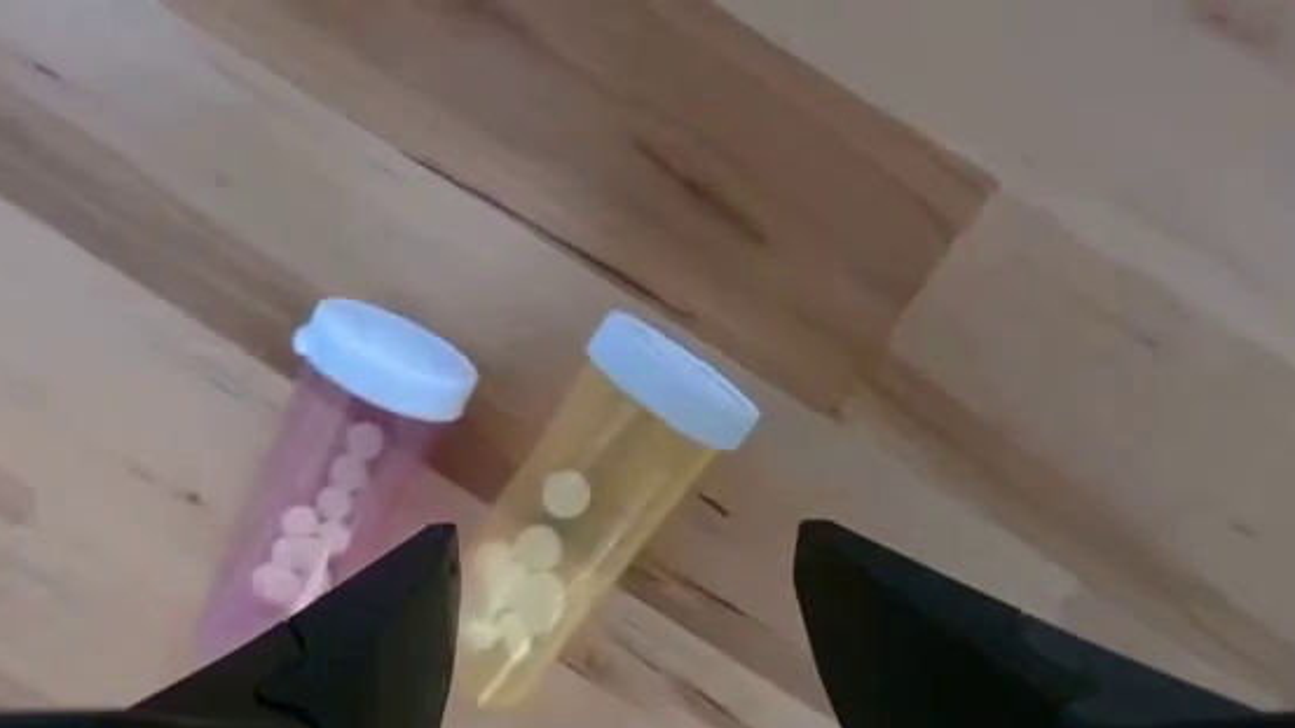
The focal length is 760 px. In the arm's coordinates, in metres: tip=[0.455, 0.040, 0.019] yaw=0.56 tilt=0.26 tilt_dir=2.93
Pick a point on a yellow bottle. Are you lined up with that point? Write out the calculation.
Yellow bottle: pixel (649, 424)
Going straight down, the gripper lands at: (649, 519)
Error right in the picture ≈ 0.000 m
Error up in the picture ≈ 0.017 m
Picture right, in the arm's axes = (cos(yaw), sin(yaw)) = (cos(0.56), sin(0.56)) = (0.847, 0.531)
Picture up, in the arm's axes = (-sin(yaw), cos(yaw)) = (-0.531, 0.847)
Move = error right × picture right + error up × picture up = 0.000 × (0.847, 0.531) + 0.017 × (-0.531, 0.847) = (-0.009, 0.014) m
Goal = tip + move = (0.455, 0.040) + (-0.009, 0.014) = (0.446, 0.054) m
Length of the move = √((-0.009)² + 0.014²) = 0.017 m
Lined up (within 0.02 m)? 0.017 < 0.02, so yes
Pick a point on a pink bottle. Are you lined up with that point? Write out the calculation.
Pink bottle: pixel (382, 389)
Going straight down, the gripper lands at: (649, 519)
Error right in the picture ≈ -0.036 m
Error up in the picture ≈ 0.024 m
Picture right, in the arm's axes = (cos(yaw), sin(yaw)) = (cos(0.56), sin(0.56)) = (0.847, 0.531)
Picture up, in the arm's axes = (-sin(yaw), cos(yaw)) = (-0.531, 0.847)
Move = error right × picture right + error up × picture up = -0.036 × (0.847, 0.531) + 0.024 × (-0.531, 0.847) = (-0.043, 0.001) m
Goal = tip + move = (0.455, 0.040) + (-0.043, 0.001) = (0.412, 0.041) m
Length of the move = √((-0.043)² + 0.001²) = 0.043 m
Lined up (within 0.02 m)? 0.043 ≥ 0.02, so no
